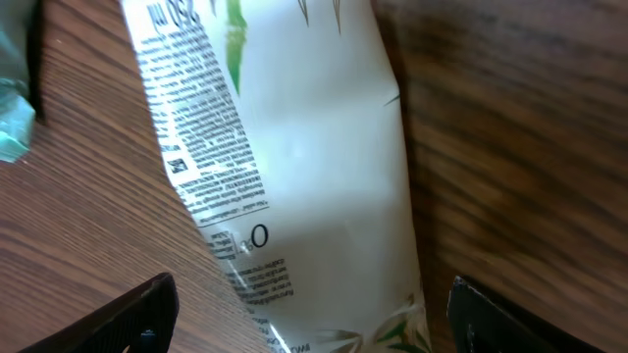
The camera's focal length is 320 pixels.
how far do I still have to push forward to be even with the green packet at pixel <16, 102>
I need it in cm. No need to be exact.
6 centimeters.
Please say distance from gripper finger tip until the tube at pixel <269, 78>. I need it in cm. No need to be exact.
6 centimeters.
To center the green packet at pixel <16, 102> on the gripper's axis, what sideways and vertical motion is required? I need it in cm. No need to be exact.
Left 13 centimeters / up 4 centimeters.
